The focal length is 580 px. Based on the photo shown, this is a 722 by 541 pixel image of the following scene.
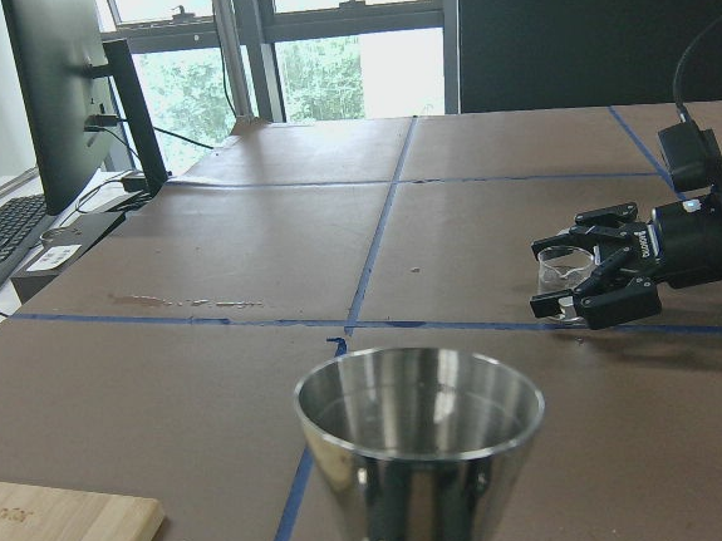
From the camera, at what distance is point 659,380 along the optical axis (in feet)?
1.559

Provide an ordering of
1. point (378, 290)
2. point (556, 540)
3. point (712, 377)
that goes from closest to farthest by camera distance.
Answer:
point (556, 540) < point (712, 377) < point (378, 290)

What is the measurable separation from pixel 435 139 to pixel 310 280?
0.550 m

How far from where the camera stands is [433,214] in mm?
814

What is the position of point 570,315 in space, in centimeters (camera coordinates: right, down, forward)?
(19.1, 4.1, 52.9)

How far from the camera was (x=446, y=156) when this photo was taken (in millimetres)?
1026

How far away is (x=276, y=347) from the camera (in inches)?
22.47

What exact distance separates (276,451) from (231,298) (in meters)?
0.254

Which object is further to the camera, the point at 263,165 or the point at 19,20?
the point at 263,165

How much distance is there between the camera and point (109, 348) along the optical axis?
59.6 centimetres

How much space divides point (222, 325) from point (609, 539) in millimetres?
407

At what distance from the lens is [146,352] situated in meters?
0.583

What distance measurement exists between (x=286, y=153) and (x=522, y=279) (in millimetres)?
631

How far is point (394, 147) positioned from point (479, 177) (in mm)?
233

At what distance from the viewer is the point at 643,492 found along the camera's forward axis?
15.08 inches

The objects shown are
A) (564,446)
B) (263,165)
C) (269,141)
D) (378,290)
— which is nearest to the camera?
(564,446)

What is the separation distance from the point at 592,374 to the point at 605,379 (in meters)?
0.011

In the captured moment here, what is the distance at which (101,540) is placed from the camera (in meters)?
0.369

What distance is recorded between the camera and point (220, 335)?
59.5cm

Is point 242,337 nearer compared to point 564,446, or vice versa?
point 564,446

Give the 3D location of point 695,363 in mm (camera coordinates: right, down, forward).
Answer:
(282, 78, 489)

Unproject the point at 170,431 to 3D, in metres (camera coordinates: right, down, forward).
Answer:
(-0.157, 0.132, 0.479)

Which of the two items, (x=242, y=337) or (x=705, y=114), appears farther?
(x=705, y=114)
